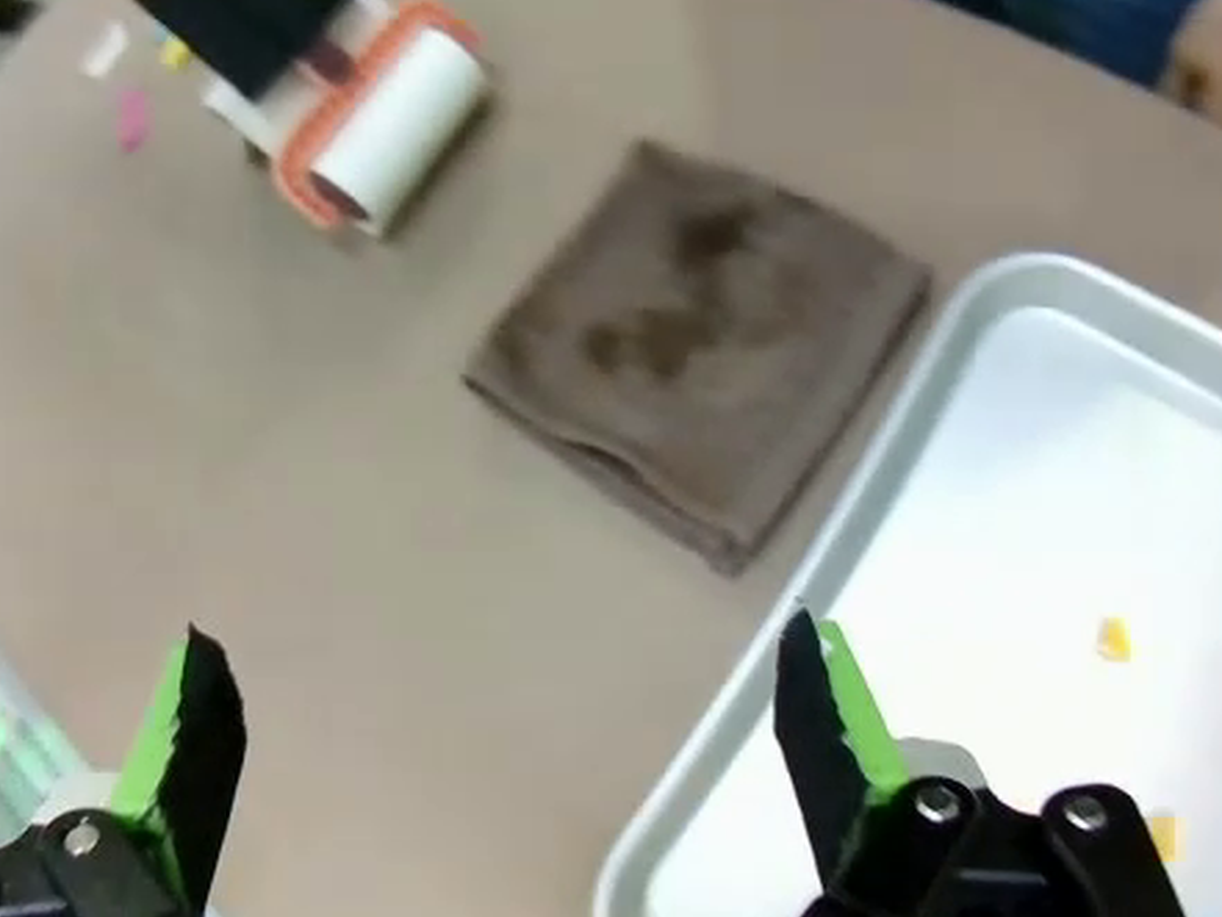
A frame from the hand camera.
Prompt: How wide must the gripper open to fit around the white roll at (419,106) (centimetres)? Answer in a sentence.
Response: The real width of the white roll at (419,106) is roughly 4.9 cm.

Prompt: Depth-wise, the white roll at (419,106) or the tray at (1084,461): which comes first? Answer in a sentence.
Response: The white roll at (419,106) and the tray at (1084,461) differ in depth, and the closer of them is the tray.

